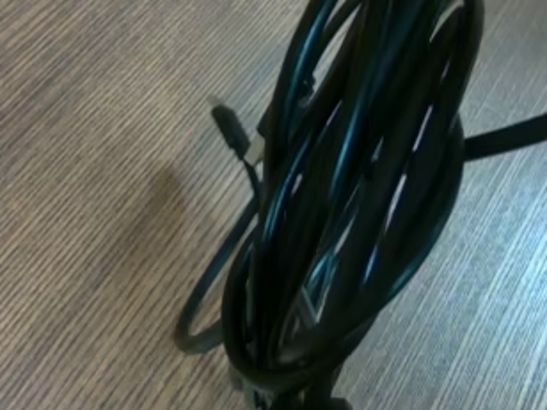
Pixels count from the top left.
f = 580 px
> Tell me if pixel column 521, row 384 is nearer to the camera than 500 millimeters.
yes
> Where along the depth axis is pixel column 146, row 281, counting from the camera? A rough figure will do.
213 millimeters
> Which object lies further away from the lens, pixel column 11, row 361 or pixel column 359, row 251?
pixel column 11, row 361
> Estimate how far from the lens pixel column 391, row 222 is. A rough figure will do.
88 millimeters
